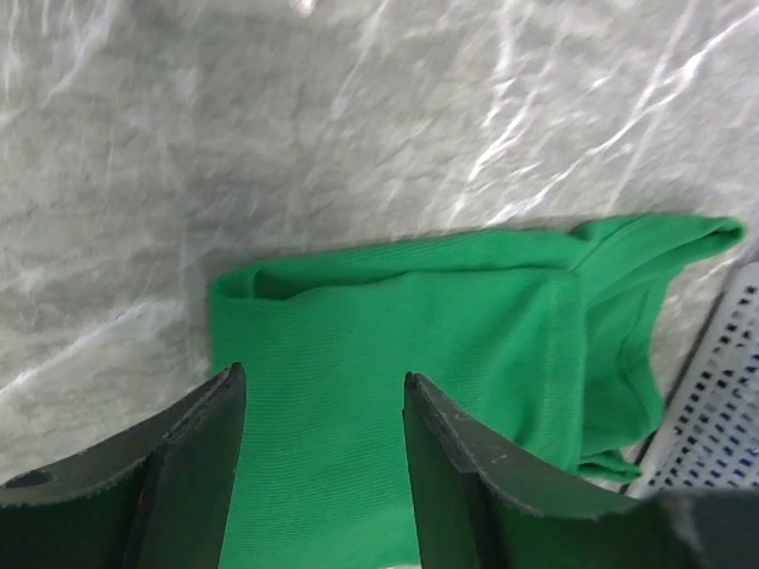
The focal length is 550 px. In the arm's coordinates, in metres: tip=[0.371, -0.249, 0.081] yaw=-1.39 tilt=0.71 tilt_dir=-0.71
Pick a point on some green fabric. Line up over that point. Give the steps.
Green fabric: pixel (529, 323)
Spot straight below the gripper: (244, 310)
Error right in the image ≈ 0.144 m
Error up in the image ≈ -0.041 m
Image right, in the arm's axes = (cos(yaw), sin(yaw)) = (cos(-1.39), sin(-1.39)) = (0.180, -0.984)
Image up, in the arm's axes = (-sin(yaw), cos(yaw)) = (0.984, 0.180)
Move = error right × image right + error up × image up = 0.144 × (0.180, -0.984) + (-0.041) × (0.984, 0.180) = (-0.014, -0.149) m
Goal = tip + move = (0.371, -0.249) + (-0.014, -0.149) = (0.357, -0.398) m
Distance to move = √((-0.014)² + (-0.149)²) = 0.150 m
Lined up to begin with (within 0.02 m)? 0.150 ≥ 0.02, so no
